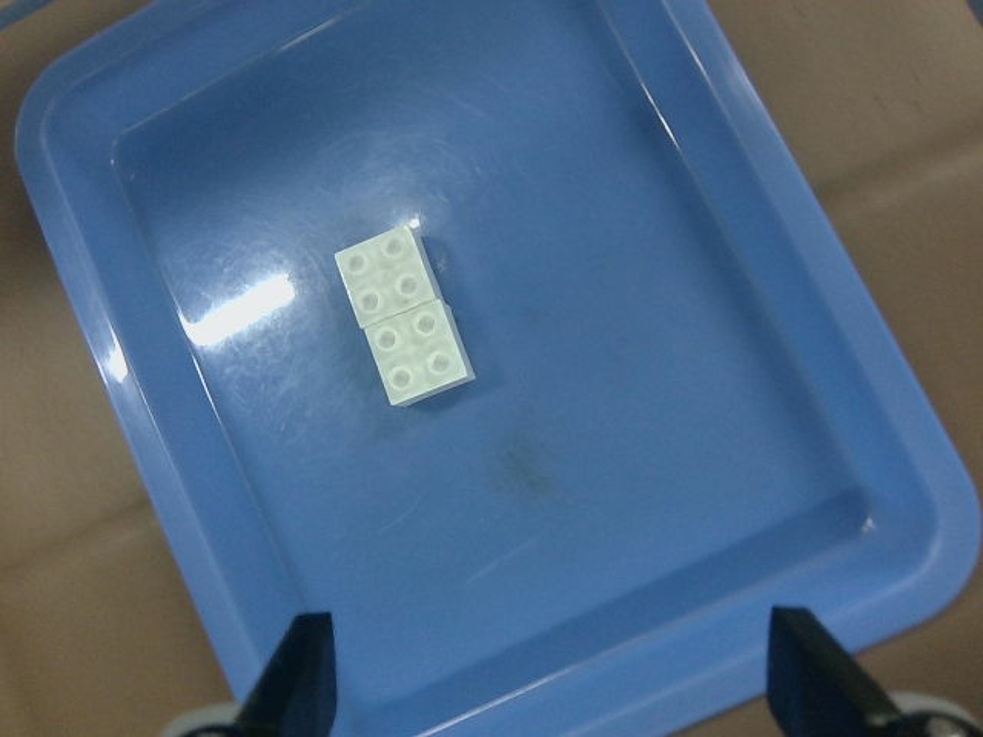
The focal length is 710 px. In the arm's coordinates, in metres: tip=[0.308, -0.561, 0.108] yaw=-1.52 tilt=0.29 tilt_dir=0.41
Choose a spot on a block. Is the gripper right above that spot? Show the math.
Block: at (387, 275)
Going straight down, the gripper lands at: (559, 564)
Offset right in the picture ≈ -0.061 m
Offset up in the picture ≈ 0.111 m
Picture right, in the arm's axes = (cos(yaw), sin(yaw)) = (cos(-1.52), sin(-1.52)) = (0.051, -0.999)
Picture up, in the arm's axes = (-sin(yaw), cos(yaw)) = (0.999, 0.051)
Move = offset right × picture right + offset up × picture up = -0.061 × (0.051, -0.999) + 0.111 × (0.999, 0.051) = (0.108, 0.067) m
Target = tip + move = (0.308, -0.561) + (0.108, 0.067) = (0.416, -0.494) m
Distance to move = √(0.108² + 0.067²) = 0.127 m
Lined up (within 0.02 m)? 0.127 ≥ 0.02, so no
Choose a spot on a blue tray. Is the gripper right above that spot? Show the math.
Blue tray: at (695, 438)
Going straight down, the gripper lands at: (559, 564)
Offset right in the picture ≈ 0.053 m
Offset up in the picture ≈ 0.046 m
Picture right, in the arm's axes = (cos(yaw), sin(yaw)) = (cos(-1.52), sin(-1.52)) = (0.051, -0.999)
Picture up, in the arm's axes = (-sin(yaw), cos(yaw)) = (0.999, 0.051)
Move = offset right × picture right + offset up × picture up = 0.053 × (0.051, -0.999) + 0.046 × (0.999, 0.051) = (0.049, -0.051) m
Target = tip + move = (0.308, -0.561) + (0.049, -0.051) = (0.357, -0.612) m
Distance to move = √(0.049² + (-0.051)²) = 0.071 m
Lined up (within 0.02 m)? 0.071 ≥ 0.02, so no
